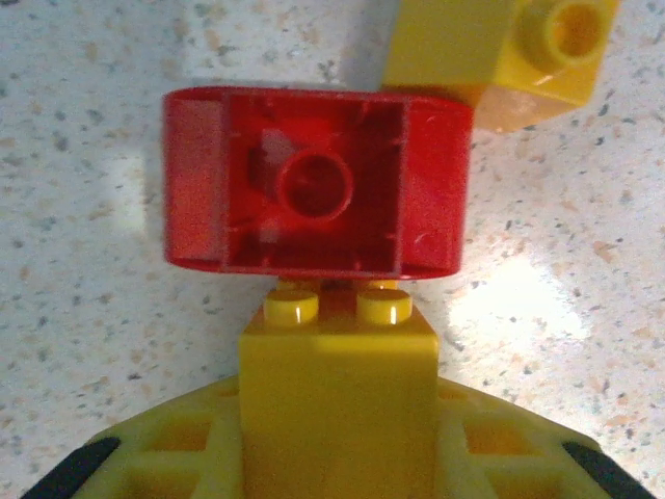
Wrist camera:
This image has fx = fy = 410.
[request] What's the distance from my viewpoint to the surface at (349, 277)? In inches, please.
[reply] 2.9 in
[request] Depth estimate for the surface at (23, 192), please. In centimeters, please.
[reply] 9.0 cm
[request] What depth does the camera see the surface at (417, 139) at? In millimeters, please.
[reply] 72 mm
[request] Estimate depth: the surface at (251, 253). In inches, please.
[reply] 3.0 in
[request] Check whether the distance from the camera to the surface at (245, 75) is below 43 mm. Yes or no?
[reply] no
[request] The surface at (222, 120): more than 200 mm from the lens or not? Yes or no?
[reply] no
